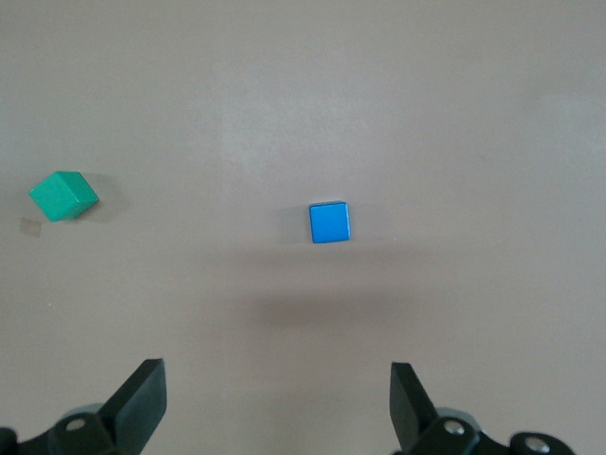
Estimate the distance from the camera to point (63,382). The z-distance from the camera to point (63,382) is 58.3 centimeters.
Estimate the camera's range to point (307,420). The estimated depth of point (307,420) from the camera is 59.1 centimeters.
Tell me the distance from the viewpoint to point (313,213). The picture puts point (313,213) at a depth of 50.5 centimeters.
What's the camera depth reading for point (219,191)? Along the camera's viewing axis, point (219,191) is 54.5 centimeters out.
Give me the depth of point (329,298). The distance between the lens and point (329,298) is 56.5 centimeters.
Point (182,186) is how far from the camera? The depth at point (182,186) is 54.4 centimeters.
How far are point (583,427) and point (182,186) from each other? Measured point to point, point (583,427) and point (182,186) are 71.8 centimeters apart.
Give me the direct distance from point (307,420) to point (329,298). A straight line from point (307,420) to point (329,298) would be 20.0 centimeters long.
